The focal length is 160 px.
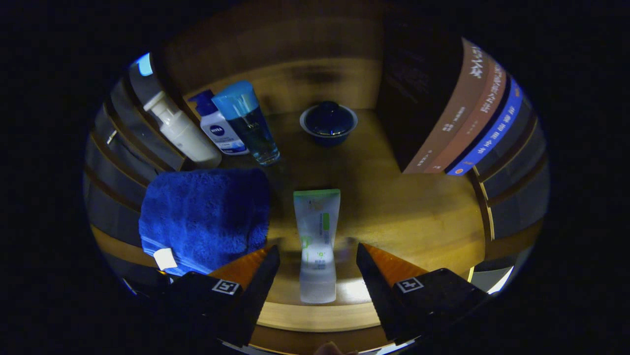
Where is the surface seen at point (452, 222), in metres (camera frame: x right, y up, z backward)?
(0.186, -0.061, -0.160)

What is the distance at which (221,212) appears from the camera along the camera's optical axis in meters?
0.134

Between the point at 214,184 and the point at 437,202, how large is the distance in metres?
0.278

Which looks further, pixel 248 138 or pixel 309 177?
pixel 309 177

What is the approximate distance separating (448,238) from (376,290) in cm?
15.3

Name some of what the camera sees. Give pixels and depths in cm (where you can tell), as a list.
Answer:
- dark blue lidded bowl (329,123): 18.6 cm
- white pump bottle (182,130)
- folded blue towel (204,217): 13.1 cm
- light blue cap (237,100): 11.6 cm
- wooden countertop (408,217): 17.5 cm

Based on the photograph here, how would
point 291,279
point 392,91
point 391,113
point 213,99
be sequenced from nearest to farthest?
point 213,99
point 291,279
point 392,91
point 391,113

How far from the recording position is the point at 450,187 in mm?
184

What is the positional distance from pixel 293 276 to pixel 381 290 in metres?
0.115

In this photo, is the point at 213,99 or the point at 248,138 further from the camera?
the point at 248,138

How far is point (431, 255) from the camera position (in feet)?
0.480

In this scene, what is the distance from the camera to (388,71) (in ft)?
0.538

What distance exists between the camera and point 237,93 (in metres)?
0.109

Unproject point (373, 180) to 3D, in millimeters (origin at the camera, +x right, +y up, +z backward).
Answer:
(72, 6, -204)

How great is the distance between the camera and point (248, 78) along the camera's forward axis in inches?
7.46

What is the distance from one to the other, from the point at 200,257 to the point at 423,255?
249 mm

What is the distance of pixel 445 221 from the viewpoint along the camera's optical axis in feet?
0.537

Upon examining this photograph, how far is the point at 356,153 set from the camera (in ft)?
0.739
